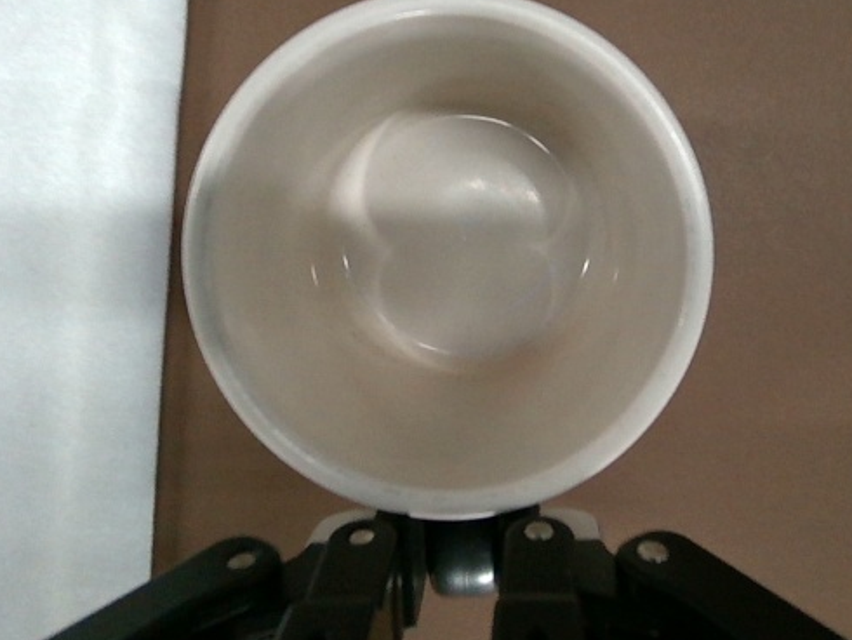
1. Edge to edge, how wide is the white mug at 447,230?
Just about 0.098 meters.
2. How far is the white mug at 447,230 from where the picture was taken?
The depth is 0.177 meters.
